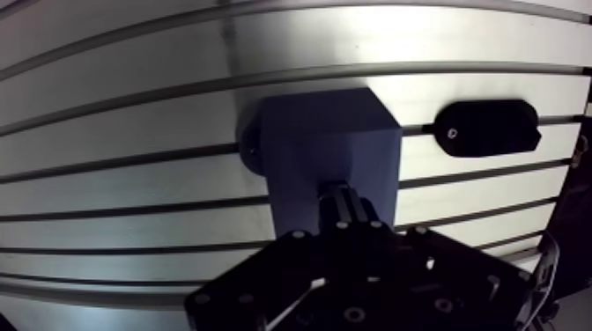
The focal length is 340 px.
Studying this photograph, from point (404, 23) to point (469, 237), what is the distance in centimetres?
23.0

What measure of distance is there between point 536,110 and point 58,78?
39.9 centimetres

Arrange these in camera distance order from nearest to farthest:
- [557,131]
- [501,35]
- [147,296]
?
[501,35]
[557,131]
[147,296]

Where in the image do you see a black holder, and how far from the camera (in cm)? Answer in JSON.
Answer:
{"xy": [487, 127], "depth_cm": 22.1}

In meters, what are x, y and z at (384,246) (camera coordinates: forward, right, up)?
(0.119, 0.037, -0.028)

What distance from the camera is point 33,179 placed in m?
0.260

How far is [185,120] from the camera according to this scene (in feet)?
0.777

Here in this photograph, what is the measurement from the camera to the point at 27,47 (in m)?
0.196

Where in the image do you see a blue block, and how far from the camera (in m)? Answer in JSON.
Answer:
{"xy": [317, 132], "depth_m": 0.173}

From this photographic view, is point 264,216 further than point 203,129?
Yes

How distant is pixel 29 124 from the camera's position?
236 millimetres

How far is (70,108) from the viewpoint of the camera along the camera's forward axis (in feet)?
0.763

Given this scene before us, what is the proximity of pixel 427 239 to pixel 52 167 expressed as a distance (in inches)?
11.68

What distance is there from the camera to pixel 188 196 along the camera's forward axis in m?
0.272

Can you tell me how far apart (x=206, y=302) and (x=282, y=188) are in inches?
3.79

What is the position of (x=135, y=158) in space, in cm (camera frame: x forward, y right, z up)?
(25.8, -12.1, 0.9)

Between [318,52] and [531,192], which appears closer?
[318,52]

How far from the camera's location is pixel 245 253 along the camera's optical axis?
30.7cm

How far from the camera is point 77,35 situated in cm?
19.7
